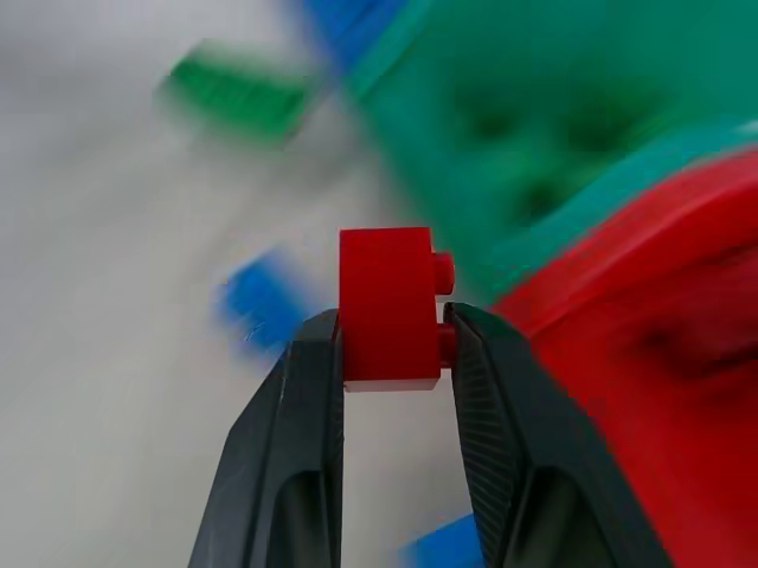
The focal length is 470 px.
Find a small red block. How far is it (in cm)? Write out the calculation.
Pixel: (386, 305)
Opposite edges: (396, 227), (396, 389)
Size in the image = 389 - 227 = 162 px
Real size ≈ 3.4 cm
Depth = focal length * real size / size in the image = 470 * 3.4 / 162 = 9.9 cm
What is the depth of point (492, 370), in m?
0.07
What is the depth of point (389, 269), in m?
0.10
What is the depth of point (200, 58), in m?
0.22
